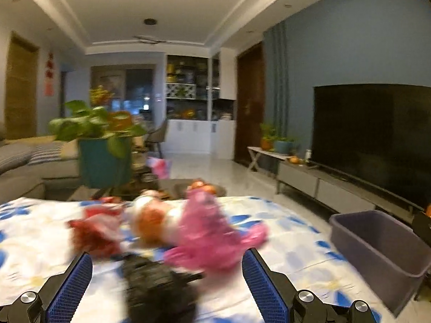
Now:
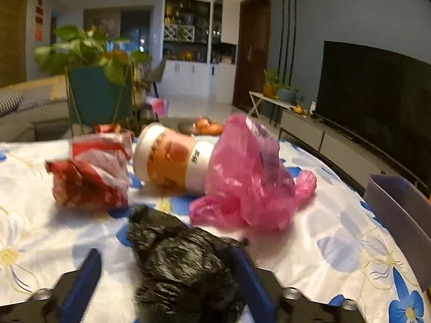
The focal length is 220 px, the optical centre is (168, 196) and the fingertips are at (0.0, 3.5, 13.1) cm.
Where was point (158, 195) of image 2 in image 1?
[146, 246]
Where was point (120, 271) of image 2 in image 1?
[115, 293]
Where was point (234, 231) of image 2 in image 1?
[196, 269]
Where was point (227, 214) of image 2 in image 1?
[190, 259]
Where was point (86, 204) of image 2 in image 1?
[94, 251]
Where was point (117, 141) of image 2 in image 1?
[116, 209]
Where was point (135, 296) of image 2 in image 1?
[123, 307]
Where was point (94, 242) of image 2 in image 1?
[97, 275]
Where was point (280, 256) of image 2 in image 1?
[227, 287]
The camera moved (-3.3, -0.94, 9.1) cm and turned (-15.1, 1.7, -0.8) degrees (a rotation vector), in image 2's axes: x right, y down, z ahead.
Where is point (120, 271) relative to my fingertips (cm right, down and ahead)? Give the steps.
In image 1: (115, 293)
Lens distortion: too large to triangulate
Estimated depth ≈ 15.3 cm
Right of the camera ≈ -3.5 cm
Down from the camera ≈ 5.6 cm
From the fingertips = (right, down, depth) - fingertips = (-3.5, 5.6, 15.3) - (0.0, 3.5, 13.1) = (-3.5, 2.1, 2.2) cm
Between the fingers? no
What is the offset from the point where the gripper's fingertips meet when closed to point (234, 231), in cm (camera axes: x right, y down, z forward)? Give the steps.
In image 1: (196, 269)
Lens distortion: small
Without the rotation = (196, 269) rotated by (15.1, -1.7, 0.8) degrees = (188, 209)
Shift in x = 188 - 234 = -46 px
Pixels from centre = 188 - 168 = 20 px
Depth = (focal length * move right - pixels from centre * move ahead) / shift = (220 * (-3.3) - 20 * 9.1) / (-46) = (-726 - 182) / (-46) = -908 / (-46) = 19.7 cm
Right of the camera ≈ 6.2 cm
Down from the camera ≈ 3.3 cm
From the fingertips = (right, down, depth) - fingertips = (6.2, 3.3, 19.7) - (0.0, 3.5, 13.1) = (6.2, -0.2, 6.6) cm
Between the fingers? no
